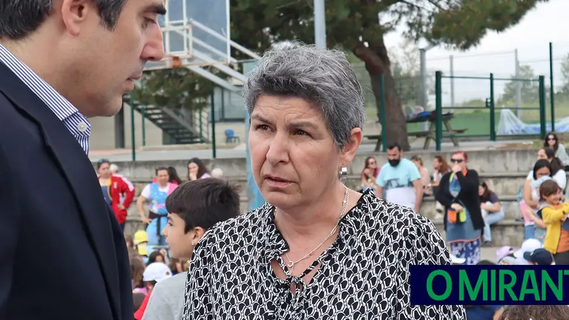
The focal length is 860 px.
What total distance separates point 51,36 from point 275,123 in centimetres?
110

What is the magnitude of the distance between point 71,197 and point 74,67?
0.25 m

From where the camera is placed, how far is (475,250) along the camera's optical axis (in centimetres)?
1046

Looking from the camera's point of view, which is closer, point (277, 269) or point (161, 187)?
point (277, 269)

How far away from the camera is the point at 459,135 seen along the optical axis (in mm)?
17333

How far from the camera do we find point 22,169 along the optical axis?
50.3 inches

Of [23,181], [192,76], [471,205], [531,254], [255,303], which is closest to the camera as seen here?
[23,181]

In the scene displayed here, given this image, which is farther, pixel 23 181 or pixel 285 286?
pixel 285 286

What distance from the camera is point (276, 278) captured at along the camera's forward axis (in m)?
2.37

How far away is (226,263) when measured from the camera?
95.8 inches

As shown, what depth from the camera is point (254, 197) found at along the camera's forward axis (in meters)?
10.4

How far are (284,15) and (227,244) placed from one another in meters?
13.6

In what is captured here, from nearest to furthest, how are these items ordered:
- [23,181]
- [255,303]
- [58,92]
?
[23,181]
[58,92]
[255,303]

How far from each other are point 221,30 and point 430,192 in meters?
4.22

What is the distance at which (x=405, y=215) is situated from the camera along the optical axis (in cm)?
241

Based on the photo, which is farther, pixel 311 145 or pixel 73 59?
pixel 311 145

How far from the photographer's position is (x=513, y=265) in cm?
176

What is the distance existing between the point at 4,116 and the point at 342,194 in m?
1.42

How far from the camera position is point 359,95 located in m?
2.64

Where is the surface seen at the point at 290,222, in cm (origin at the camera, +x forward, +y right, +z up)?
(251, 2, -18)

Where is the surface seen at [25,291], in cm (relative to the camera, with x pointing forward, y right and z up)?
(127, -39, -20)

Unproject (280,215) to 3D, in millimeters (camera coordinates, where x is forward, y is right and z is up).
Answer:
(2564, -11, -167)

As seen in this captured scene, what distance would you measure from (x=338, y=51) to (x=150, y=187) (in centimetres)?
909
